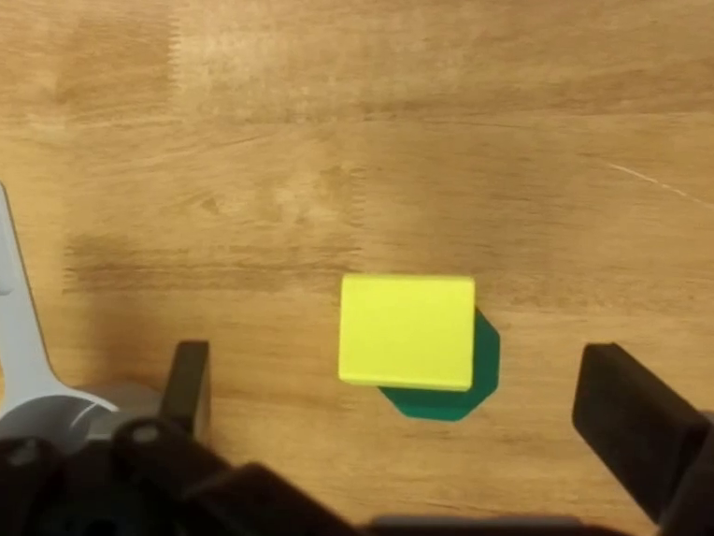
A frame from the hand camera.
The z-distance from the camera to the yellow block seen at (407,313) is 18cm.
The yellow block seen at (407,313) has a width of 3cm.
